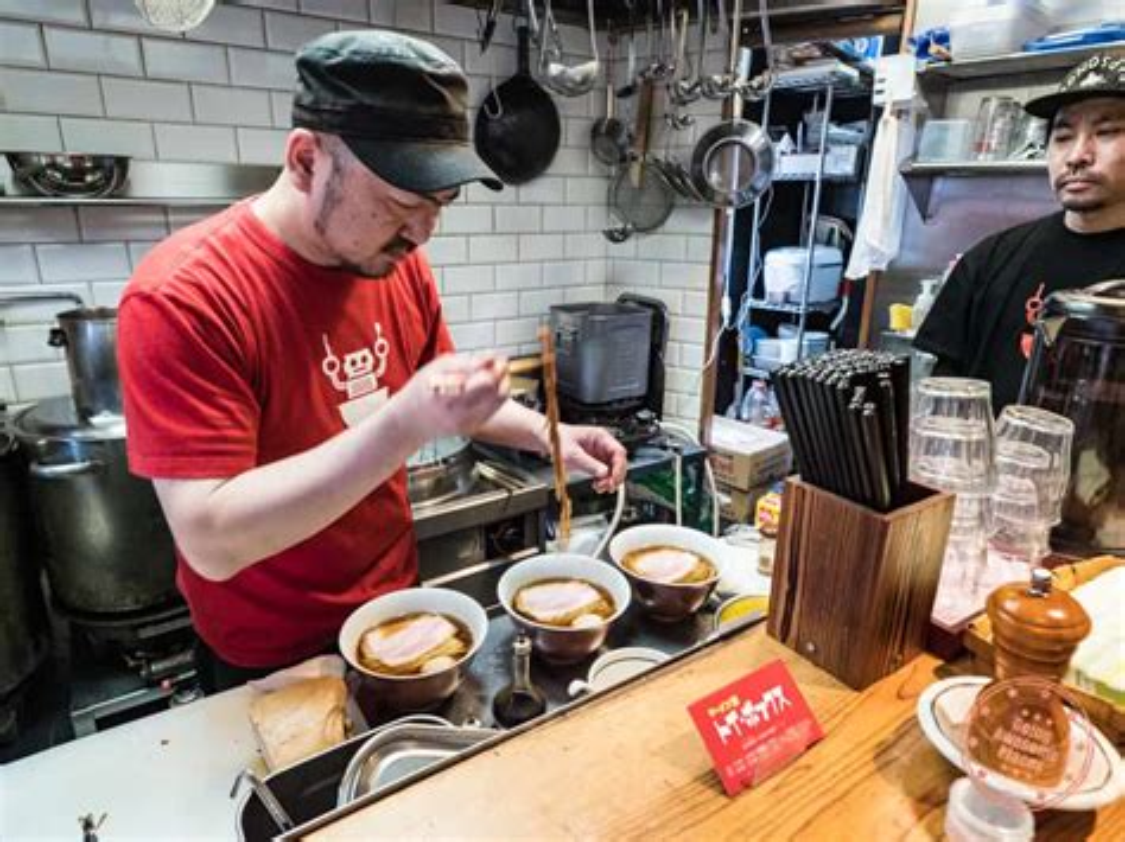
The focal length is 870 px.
From the lens, the stainless steel pot near <93, 513> is about 149 cm away.
In real life, the black cap with logo near <390, 107> is about 25 cm long.
Of the wooden box near <857, 579> and the black cap with logo near <390, 107>, the one nearer the lens is the wooden box.
Taking depth into account, the black cap with logo near <390, 107> and the wooden box near <857, 579> are 65 cm apart.
